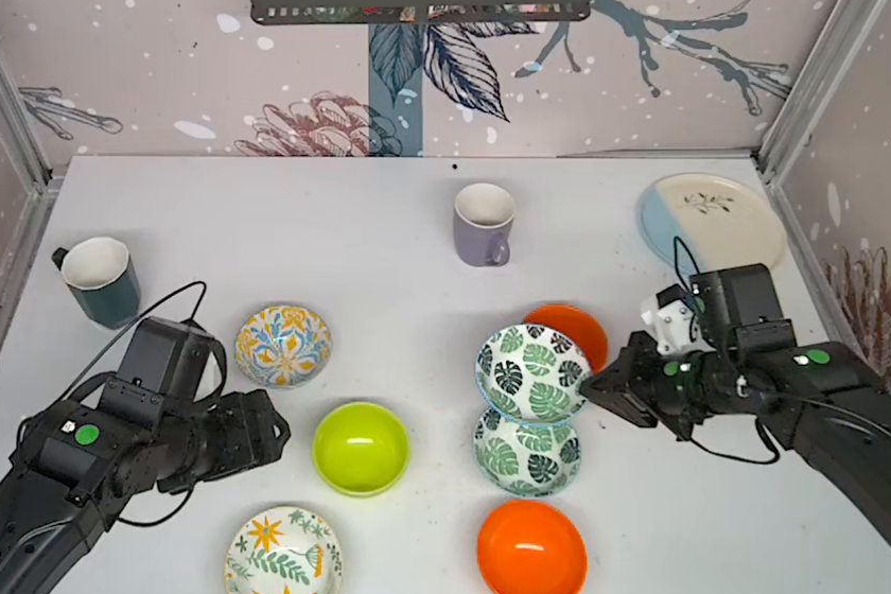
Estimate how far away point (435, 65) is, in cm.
117.4
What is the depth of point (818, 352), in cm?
59.1
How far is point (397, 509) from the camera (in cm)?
88.1
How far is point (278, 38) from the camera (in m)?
1.129
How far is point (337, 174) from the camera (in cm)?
125.4
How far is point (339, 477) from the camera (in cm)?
88.0
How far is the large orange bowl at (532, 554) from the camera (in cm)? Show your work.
True size ≈ 11.1 cm
Opposite edges: (494, 592), (570, 516)
Apparent size = √((570 − 494)² + (592 − 516)²) = 107 px
Focal length ≈ 770 px
Depth = focal length × true size / apparent size = 770 × 11.1 / 107 = 79.9 cm
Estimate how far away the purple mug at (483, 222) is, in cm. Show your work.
True size ≈ 12.4 cm
Opposite edges: (483, 178), (483, 267)
Apparent size = 267 − 178 = 89 px
Depth = focal length × true size / apparent size = 770 × 12.4 / 89 = 107.3 cm
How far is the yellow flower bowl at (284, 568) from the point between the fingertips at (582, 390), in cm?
37.1
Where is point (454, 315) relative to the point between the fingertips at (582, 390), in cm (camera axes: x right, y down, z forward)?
-10.8, -5.3, 23.6
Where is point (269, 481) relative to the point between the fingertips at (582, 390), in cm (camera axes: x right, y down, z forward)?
-34.1, 12.5, 9.0
